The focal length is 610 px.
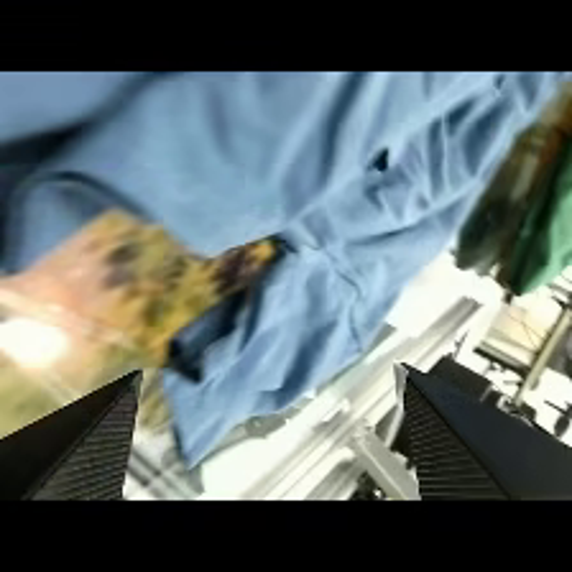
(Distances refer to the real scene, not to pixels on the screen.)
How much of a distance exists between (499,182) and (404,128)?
1.509 ft

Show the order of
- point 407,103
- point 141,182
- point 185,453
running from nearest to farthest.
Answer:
point 141,182, point 407,103, point 185,453

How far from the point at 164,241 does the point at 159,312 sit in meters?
0.037

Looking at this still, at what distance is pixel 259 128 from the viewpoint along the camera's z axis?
204 mm

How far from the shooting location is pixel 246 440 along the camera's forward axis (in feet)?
1.464

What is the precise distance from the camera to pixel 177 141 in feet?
0.611

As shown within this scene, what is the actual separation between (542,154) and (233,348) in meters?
0.586

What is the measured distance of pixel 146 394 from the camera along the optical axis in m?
0.309

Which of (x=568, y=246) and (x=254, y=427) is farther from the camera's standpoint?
(x=568, y=246)

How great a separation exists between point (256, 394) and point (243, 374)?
0.029m

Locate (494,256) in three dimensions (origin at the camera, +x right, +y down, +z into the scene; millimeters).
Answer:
(308, -53, 828)

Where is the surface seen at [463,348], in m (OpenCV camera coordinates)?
(0.303, 0.081, 0.944)

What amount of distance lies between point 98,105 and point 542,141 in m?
0.668

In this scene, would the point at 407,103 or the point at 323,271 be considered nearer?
the point at 407,103

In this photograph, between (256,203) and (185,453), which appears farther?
(185,453)

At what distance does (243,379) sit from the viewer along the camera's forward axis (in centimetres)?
36.7

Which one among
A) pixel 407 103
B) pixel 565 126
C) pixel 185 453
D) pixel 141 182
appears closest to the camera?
pixel 141 182

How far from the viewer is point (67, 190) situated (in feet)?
0.570

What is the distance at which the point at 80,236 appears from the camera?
21.2cm

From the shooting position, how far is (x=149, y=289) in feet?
0.849

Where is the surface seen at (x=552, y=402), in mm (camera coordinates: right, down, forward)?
(1433, 533, 3066)

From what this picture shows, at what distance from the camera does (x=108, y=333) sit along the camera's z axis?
0.253 metres

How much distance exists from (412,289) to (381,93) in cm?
40.0
